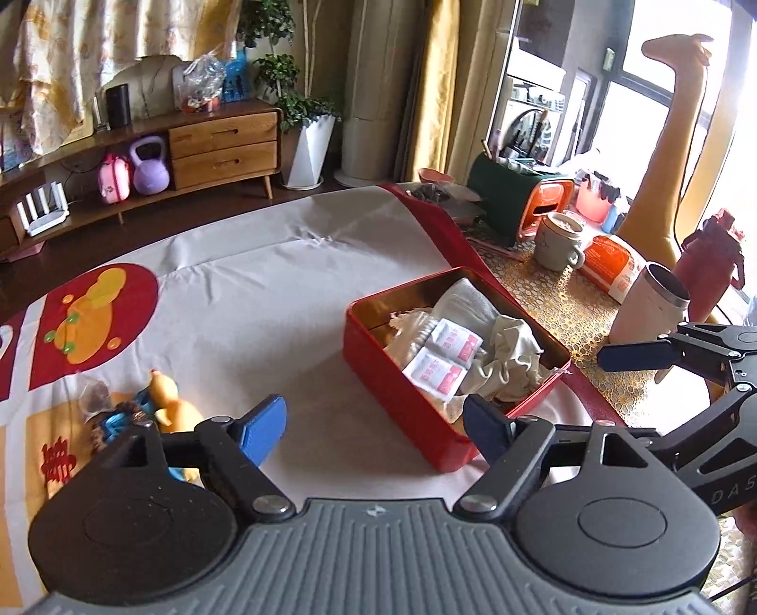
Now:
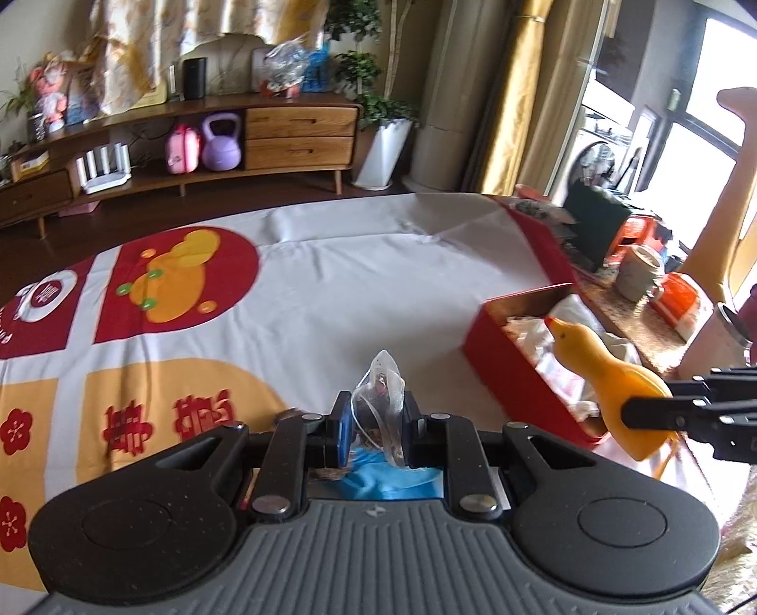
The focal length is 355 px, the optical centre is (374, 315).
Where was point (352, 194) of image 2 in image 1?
[284, 197]
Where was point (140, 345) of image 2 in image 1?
[63, 386]
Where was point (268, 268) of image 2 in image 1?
[164, 298]
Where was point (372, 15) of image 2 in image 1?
[283, 17]
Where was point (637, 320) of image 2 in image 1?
[561, 291]
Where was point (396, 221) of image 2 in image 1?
[290, 228]
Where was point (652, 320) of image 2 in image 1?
[580, 288]
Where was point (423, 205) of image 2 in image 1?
[318, 207]
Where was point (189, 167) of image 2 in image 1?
[122, 195]
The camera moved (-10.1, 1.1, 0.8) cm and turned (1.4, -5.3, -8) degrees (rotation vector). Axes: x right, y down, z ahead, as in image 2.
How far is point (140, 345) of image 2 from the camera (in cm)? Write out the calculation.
In image 1: (63, 386)
Lens distortion: too large to triangulate
Estimated depth: about 31.2 cm
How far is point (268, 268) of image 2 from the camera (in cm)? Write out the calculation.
In image 1: (164, 298)
Lens distortion: too large to triangulate
Estimated depth: about 43.2 cm
